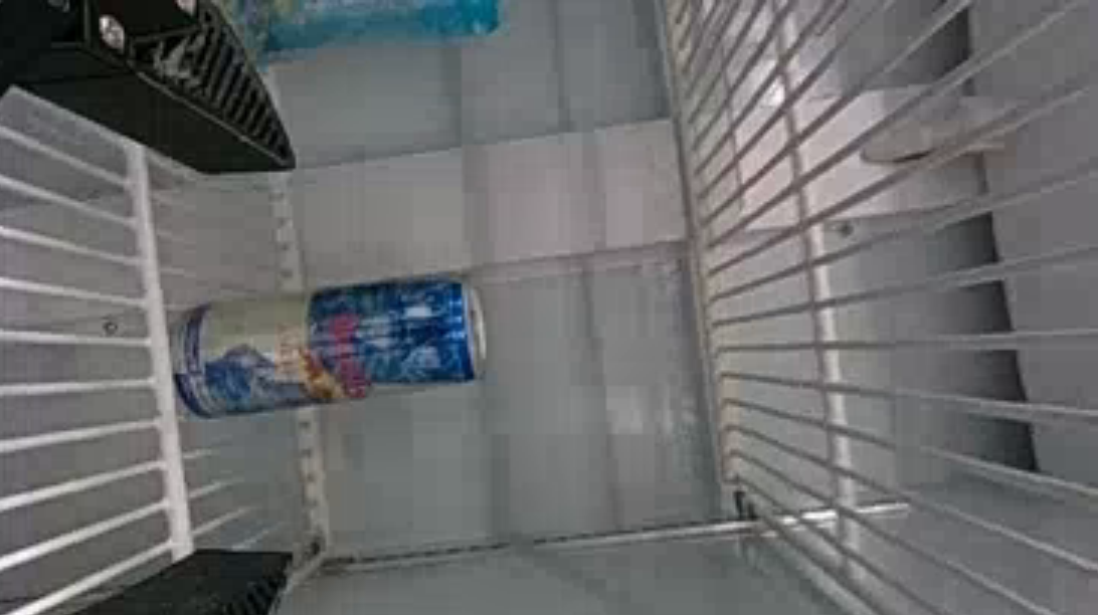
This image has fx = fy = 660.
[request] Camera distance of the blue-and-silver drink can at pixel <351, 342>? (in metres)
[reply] Around 0.277 m.
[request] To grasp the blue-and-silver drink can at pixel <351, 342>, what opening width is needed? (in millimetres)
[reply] Around 50 mm.
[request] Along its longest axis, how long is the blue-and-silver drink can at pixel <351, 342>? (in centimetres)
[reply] Around 13.4 cm.
